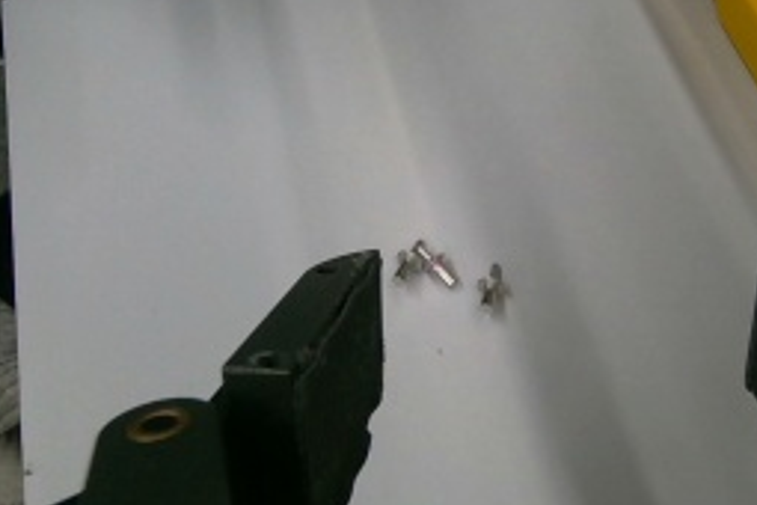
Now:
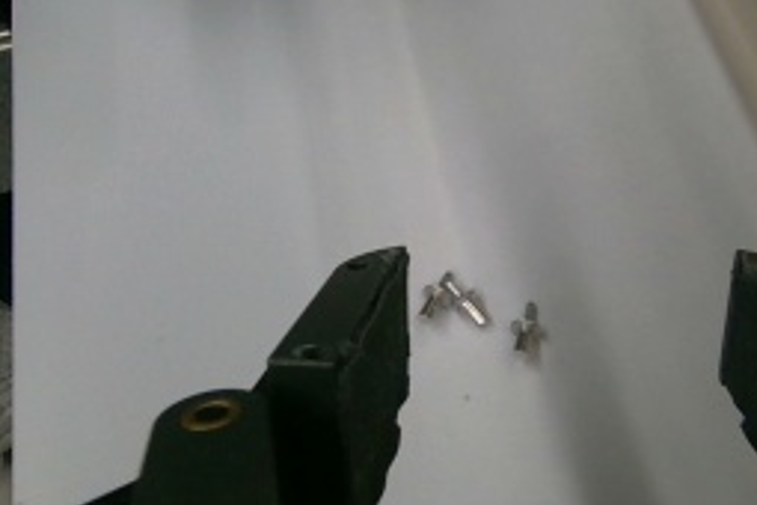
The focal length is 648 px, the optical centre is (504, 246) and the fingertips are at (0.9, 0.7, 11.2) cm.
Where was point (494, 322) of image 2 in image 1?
[462, 282]
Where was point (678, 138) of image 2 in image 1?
[629, 116]
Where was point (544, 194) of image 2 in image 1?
[507, 168]
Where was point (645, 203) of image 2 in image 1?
[600, 175]
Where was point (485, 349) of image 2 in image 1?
[454, 306]
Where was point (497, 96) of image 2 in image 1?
[462, 84]
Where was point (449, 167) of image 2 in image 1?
[419, 148]
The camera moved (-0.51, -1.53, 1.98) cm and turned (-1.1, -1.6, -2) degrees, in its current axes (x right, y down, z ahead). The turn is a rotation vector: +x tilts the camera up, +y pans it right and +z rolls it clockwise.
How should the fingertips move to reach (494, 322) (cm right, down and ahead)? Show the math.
Match in image 1: (462, 282)
Lens distortion: small
With the camera's turn undone = (462, 282) rotated by (1.1, 1.6, 2) degrees = (479, 268)
Shift in y = 268 - 322 = -54 px
Pixels from centre = 268 - 246 = 22 px
Depth = (focal length * move down - pixels from centre * move ahead) / shift = (648 * (-1.53) - 22 * 1.98) / (-54) = (-991.44 - 43.56) / (-54) = -1035 / (-54) = 19.2 cm
Right of the camera = (x - centre x) * depth / focal length = (494 - 504) * 19.2 / 648 = -0.3 cm
Down from the camera = (y - centre y) * depth / focal length = (322 - 246) * 19.2 / 648 = 2.3 cm
From the fingertips = (right, down, depth) - fingertips = (-0.3, 2.3, 19.2) - (0.9, 0.7, 11.2) = (-1.2, 1.6, 8.0) cm
If I closed now, would that point be between the fingertips? no
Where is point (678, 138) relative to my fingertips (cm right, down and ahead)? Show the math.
Match in image 1: (629, 116)
Lens distortion: small
With the camera's turn undone = (629, 116) rotated by (1.1, 1.6, 2) degrees = (653, 107)
Shift in y = 107 - 138 = -31 px
Pixels from centre = 107 - 246 = -139 px
Depth = (focal length * move down - pixels from centre * move ahead) / shift = (648 * (-1.53) - (-139) * 1.98) / (-31) = (-991.44 - (-275.22)) / (-31) = -716.22 / (-31) = 23.1 cm
Right of the camera = (x - centre x) * depth / focal length = (678 - 504) * 23.1 / 648 = 6.2 cm
Down from the camera = (y - centre y) * depth / focal length = (138 - 246) * 23.1 / 648 = -3.9 cm
From the fingertips = (right, down, depth) - fingertips = (6.2, -3.9, 23.1) - (0.9, 0.7, 11.2) = (5.3, -4.6, 11.9) cm
If I closed now, would that point be between the fingertips? no
